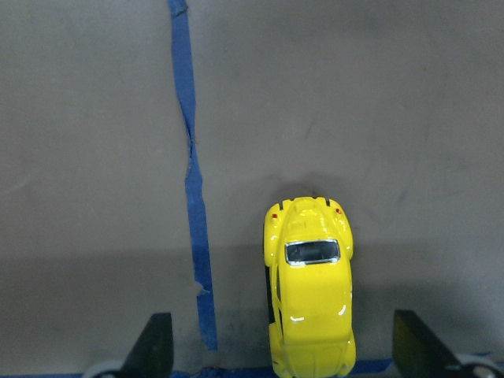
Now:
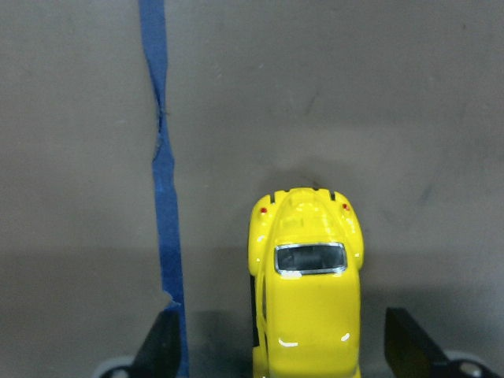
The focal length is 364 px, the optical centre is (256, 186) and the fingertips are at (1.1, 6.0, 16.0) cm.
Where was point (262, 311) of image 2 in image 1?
[277, 293]
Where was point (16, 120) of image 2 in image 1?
[76, 152]
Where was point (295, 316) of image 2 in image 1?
[302, 296]
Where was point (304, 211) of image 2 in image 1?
[306, 215]
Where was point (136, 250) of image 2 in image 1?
[173, 249]
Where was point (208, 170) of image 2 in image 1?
[229, 185]
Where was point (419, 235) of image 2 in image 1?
[397, 230]
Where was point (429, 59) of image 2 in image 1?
[399, 93]
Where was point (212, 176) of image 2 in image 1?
[232, 189]
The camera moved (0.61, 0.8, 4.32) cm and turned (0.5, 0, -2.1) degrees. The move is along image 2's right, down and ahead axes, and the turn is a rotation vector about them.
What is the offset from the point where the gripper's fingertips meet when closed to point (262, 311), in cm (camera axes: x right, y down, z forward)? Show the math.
Match in image 1: (277, 293)
Lens distortion: small
Without the rotation = (277, 293) rotated by (-0.5, 0, 2.1) degrees = (273, 297)
Parallax in y = 297 − 311 = -14 px
Pixels from centre = 297 − 186 = 111 px
Depth = (focal length × move down − pixels from centre × move ahead) / parallax = (364 × 0.8 − 111 × 4.32) / (-14) = (291.2 − 479.52) / (-14) = -188.32 / (-14) = 13.5 cm
Right of the camera = (x − centre x) × depth / focal length = (262 − 256) × 13.5 / 364 = 0.2 cm
Down from the camera = (y − centre y) × depth / focal length = (311 − 186) × 13.5 / 364 = 4.6 cm
Offset = (right, down, depth) − fingertips = (0.2, 4.6, 13.5) − (1.1, 6.0, 16.0) = (-0.9, -1.4, -2.5) cm
Between the fingers? maybe
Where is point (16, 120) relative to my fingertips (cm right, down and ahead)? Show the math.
Match in image 1: (76, 152)
Lens distortion: small
Without the rotation = (76, 152) rotated by (-0.5, 0, 2.1) degrees = (77, 149)
Parallax in x = 77 − 16 = 61 px
Pixels from centre = 77 − 256 = -179 px
Depth = (focal length × move right − pixels from centre × move ahead) / parallax = (364 × 0.61 − (-179) × 4.32) / 61 = (222.04 − (-773.28)) / 61 = 995.32 / 61 = 16.3 cm
Right of the camera = (x − centre x) × depth / focal length = (16 − 256) × 16.3 / 364 = -10.7 cm
Down from the camera = (y − centre y) × depth / focal length = (120 − 186) × 16.3 / 364 = -3.0 cm
Offset = (right, down, depth) − fingertips = (-10.7, -3.0, 16.3) − (1.1, 6.0, 16.0) = (-11.8, -9.0, 0.3) cm
Between the fingers? no
